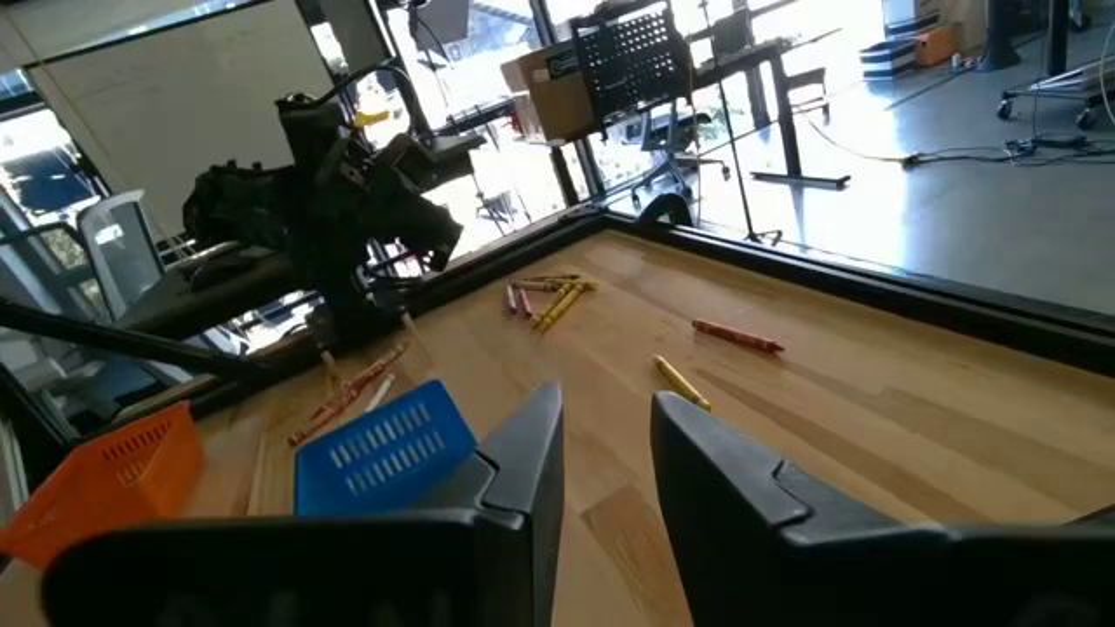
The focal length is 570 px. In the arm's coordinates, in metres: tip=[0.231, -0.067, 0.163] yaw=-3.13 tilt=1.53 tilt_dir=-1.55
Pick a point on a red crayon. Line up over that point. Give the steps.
Red crayon: at (722, 331)
Going straight down, the gripper lands: below the picture
Offset right in the picture ≈ 0.070 m
Offset up in the picture ≈ 0.334 m
Picture right, in the arm's axes = (cos(yaw), sin(yaw)) = (cos(-3.13), sin(-3.13)) = (-1.000, -0.012)
Picture up, in the arm's axes = (-sin(yaw), cos(yaw)) = (0.012, -1.000)
Move = offset right × picture right + offset up × picture up = 0.070 × (-1.000, -0.012) + 0.334 × (0.012, -1.000) = (-0.066, -0.335) m
Target = tip + move = (0.231, -0.067) + (-0.066, -0.335) = (0.165, -0.402) m
Distance to move = √((-0.066)² + (-0.335)²) = 0.341 m
Lined up before the move (within 0.02 m)? 0.341 ≥ 0.02, so no
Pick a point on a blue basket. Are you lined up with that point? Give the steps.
Blue basket: at (370, 467)
Going straight down, the gripper lands: below the picture
Offset right in the picture ≈ -0.214 m
Offset up in the picture ≈ 0.250 m
Picture right, in the arm's axes = (cos(yaw), sin(yaw)) = (cos(-3.13), sin(-3.13)) = (-1.000, -0.012)
Picture up, in the arm's axes = (-sin(yaw), cos(yaw)) = (0.012, -1.000)
Move = offset right × picture right + offset up × picture up = -0.214 × (-1.000, -0.012) + 0.250 × (0.012, -1.000) = (0.217, -0.247) m
Target = tip + move = (0.231, -0.067) + (0.217, -0.247) = (0.448, -0.314) m
Distance to move = √(0.217² + (-0.247)²) = 0.329 m
Lined up (within 0.02 m)? 0.329 ≥ 0.02, so no
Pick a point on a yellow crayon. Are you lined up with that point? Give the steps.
Yellow crayon: at (664, 364)
Going straight down, the gripper lands: below the picture
Offset right in the picture ≈ 0.017 m
Offset up in the picture ≈ 0.307 m
Picture right, in the arm's axes = (cos(yaw), sin(yaw)) = (cos(-3.13), sin(-3.13)) = (-1.000, -0.012)
Picture up, in the arm's axes = (-sin(yaw), cos(yaw)) = (0.012, -1.000)
Move = offset right × picture right + offset up × picture up = 0.017 × (-1.000, -0.012) + 0.307 × (0.012, -1.000) = (-0.013, -0.307) m
Target = tip + move = (0.231, -0.067) + (-0.013, -0.307) = (0.218, -0.374) m
Distance to move = √((-0.013)² + (-0.307)²) = 0.307 m
Lined up (within 0.02 m)? 0.307 ≥ 0.02, so no
